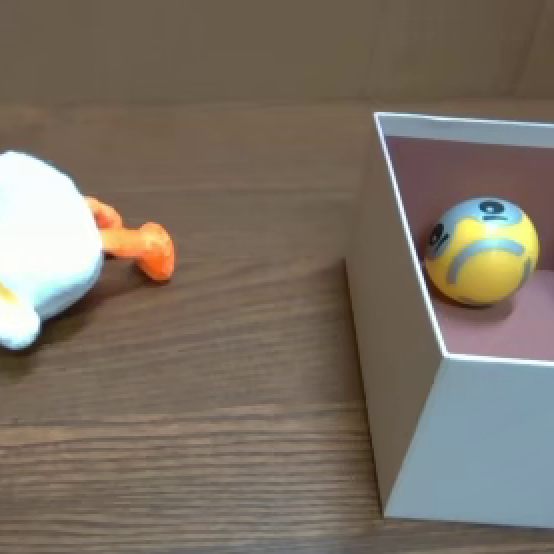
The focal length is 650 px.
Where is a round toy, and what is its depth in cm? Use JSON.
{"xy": [483, 241], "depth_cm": 33.4}
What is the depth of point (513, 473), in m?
0.242
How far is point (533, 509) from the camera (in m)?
0.258
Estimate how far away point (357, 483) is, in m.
0.281
